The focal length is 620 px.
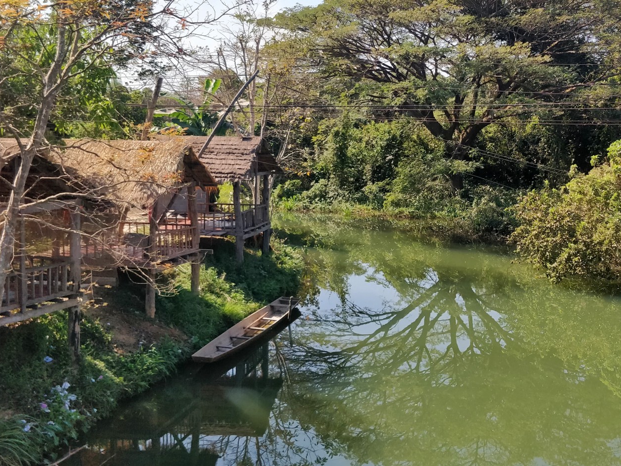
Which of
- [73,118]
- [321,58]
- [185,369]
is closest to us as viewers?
[185,369]

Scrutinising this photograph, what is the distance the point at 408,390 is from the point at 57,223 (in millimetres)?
7016

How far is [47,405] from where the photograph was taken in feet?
27.8

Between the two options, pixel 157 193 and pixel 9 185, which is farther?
pixel 157 193

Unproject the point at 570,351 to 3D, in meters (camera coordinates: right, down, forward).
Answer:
(5.87, 2.67, 13.95)

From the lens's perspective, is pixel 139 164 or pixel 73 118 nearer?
pixel 139 164

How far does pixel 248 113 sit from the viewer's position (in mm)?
27491

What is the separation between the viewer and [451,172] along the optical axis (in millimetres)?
29760

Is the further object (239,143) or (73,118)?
(239,143)

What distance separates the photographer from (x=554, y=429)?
10177 millimetres

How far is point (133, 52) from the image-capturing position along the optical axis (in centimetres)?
758

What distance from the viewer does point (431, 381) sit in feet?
40.7

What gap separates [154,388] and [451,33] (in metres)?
21.5

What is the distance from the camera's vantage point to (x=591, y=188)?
61.0 ft

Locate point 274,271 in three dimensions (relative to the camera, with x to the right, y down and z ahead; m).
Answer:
(-1.02, 1.07, 17.53)

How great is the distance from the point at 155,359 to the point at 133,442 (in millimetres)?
1973

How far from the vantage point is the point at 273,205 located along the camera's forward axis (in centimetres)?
3675

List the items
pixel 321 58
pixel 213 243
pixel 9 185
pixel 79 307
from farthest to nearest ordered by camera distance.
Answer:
pixel 321 58, pixel 213 243, pixel 79 307, pixel 9 185

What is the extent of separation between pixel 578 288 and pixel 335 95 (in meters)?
15.9

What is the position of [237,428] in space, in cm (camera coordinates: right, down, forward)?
(-116, 311, 994)

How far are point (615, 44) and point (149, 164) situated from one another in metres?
21.5

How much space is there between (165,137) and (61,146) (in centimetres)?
1003

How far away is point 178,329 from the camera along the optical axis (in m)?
12.3
